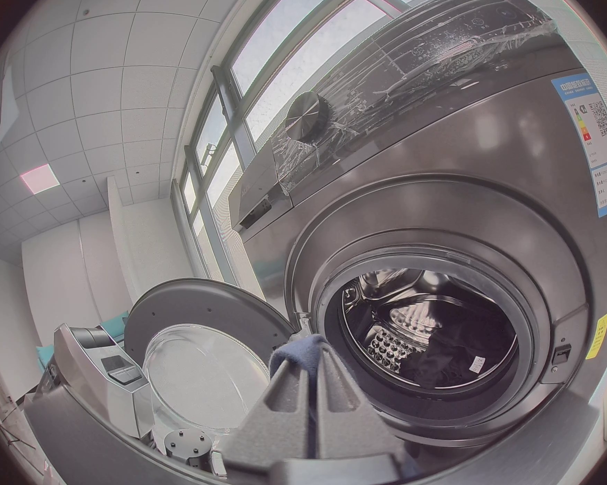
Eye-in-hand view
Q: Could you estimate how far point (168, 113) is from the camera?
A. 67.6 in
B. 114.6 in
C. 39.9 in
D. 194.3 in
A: A. 67.6 in
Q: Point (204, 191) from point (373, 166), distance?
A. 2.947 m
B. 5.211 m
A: A. 2.947 m
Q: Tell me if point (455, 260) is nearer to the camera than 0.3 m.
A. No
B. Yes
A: B. Yes
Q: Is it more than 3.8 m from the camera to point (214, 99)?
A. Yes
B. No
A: B. No
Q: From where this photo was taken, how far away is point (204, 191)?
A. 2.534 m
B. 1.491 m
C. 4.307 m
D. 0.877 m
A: A. 2.534 m
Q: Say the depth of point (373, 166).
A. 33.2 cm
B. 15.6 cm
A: B. 15.6 cm
